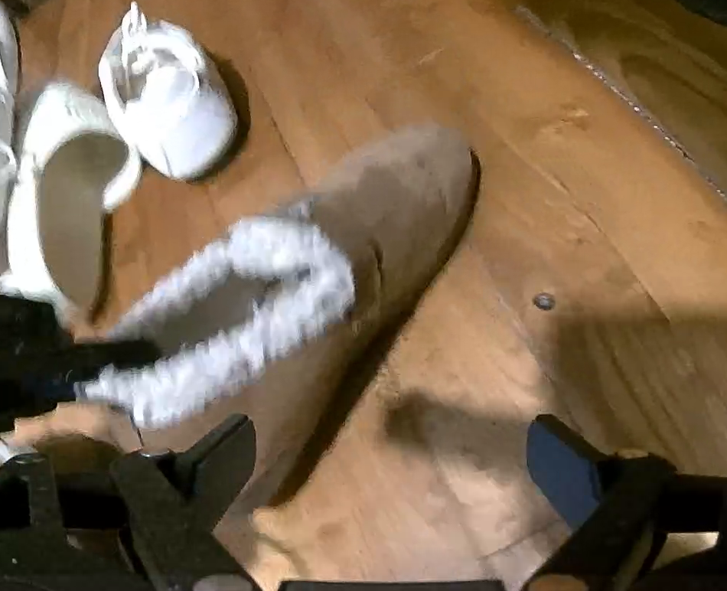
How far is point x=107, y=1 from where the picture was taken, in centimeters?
about 74.4 centimeters
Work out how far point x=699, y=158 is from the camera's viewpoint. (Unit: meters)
about 0.259 meters
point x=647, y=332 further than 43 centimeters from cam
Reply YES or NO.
NO
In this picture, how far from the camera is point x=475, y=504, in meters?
about 0.244 meters
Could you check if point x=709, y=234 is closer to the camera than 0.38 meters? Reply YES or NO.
YES
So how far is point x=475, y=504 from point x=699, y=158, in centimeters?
about 21.0 centimeters
